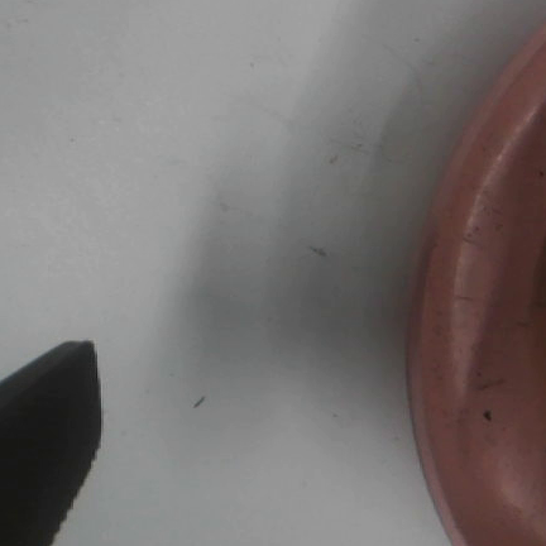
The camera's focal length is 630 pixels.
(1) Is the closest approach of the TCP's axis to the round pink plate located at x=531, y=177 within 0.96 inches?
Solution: No.
